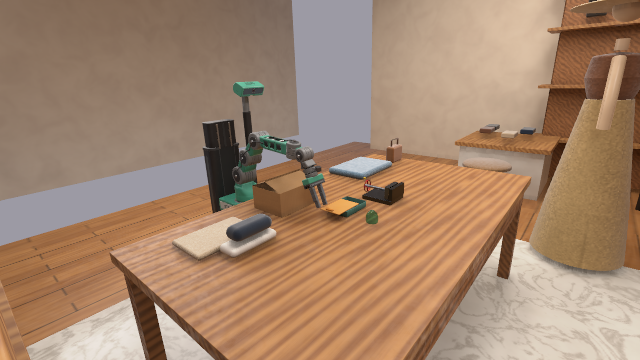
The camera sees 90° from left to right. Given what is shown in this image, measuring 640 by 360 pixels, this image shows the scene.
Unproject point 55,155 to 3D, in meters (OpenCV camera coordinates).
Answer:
(-3.821, -0.354, 4.626)

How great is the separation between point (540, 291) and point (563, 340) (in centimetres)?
43.8

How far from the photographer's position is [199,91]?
6107mm

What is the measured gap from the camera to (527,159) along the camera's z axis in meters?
3.61

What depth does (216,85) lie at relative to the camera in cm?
635.3

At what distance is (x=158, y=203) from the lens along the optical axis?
397.3cm

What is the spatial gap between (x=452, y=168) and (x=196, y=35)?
5.44 metres

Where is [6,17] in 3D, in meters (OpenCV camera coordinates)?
(-3.933, -2.039, 4.017)

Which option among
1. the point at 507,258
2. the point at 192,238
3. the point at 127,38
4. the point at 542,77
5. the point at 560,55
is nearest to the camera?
the point at 192,238

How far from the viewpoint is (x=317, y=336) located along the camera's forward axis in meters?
0.87

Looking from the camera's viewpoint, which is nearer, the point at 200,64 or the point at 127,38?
the point at 127,38

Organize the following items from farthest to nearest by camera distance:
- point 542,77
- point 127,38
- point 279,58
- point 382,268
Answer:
point 279,58
point 127,38
point 542,77
point 382,268

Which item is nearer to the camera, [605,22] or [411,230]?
[411,230]

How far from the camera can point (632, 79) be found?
2.02 m

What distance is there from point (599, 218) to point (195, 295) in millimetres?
2622

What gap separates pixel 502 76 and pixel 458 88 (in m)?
0.64

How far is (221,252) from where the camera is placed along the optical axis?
130.9cm

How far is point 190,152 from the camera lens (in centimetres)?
618.4

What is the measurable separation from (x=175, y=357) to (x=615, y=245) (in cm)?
294.3

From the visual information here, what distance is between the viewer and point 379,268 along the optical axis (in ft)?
3.82

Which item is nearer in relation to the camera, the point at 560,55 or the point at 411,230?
the point at 411,230

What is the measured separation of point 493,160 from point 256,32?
5462 millimetres

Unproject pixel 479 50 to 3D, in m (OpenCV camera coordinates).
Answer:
(2.402, -1.950, 4.822)
